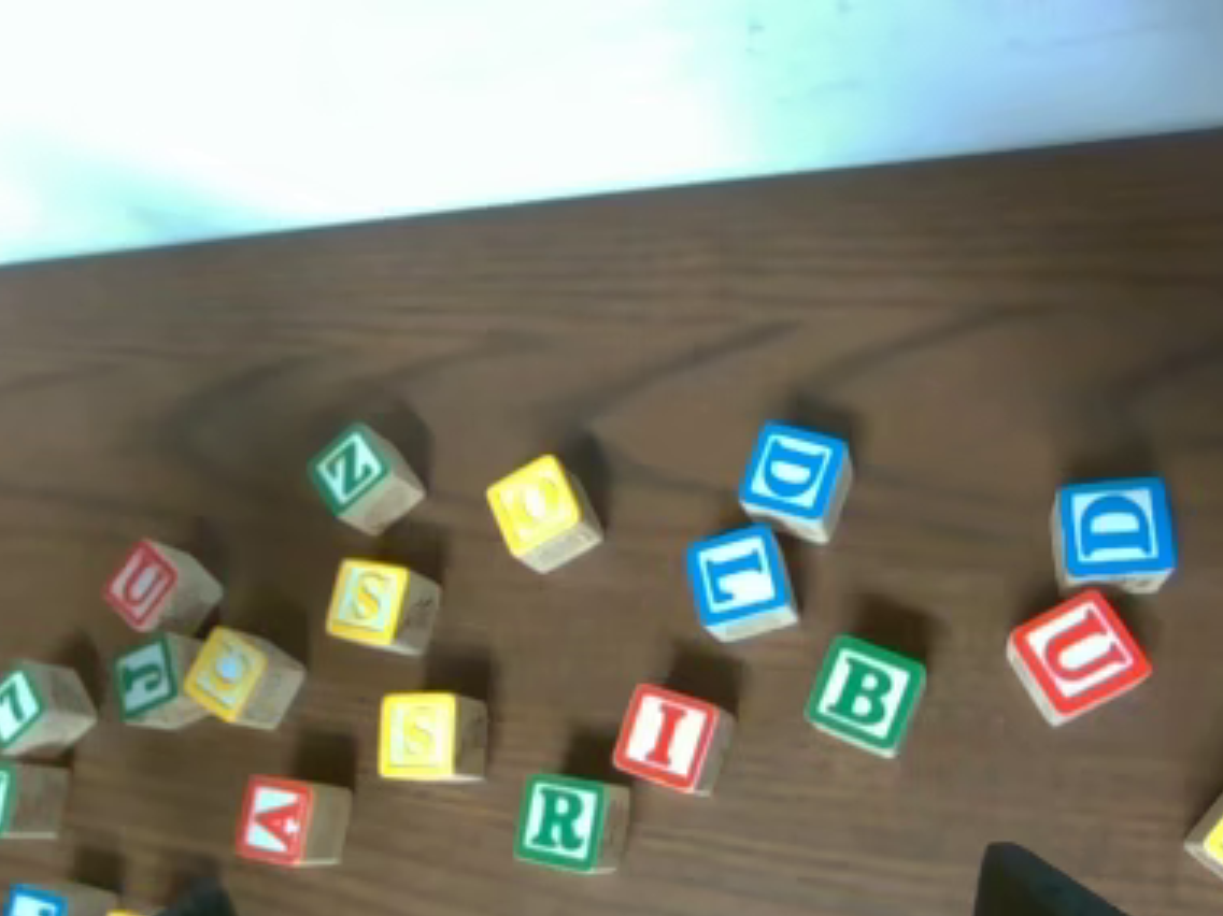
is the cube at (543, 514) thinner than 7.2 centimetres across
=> Yes
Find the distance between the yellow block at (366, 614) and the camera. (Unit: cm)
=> ~40.1 centimetres
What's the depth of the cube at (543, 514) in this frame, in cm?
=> ~38.6 centimetres
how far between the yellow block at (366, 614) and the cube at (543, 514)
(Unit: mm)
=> ~79 millimetres
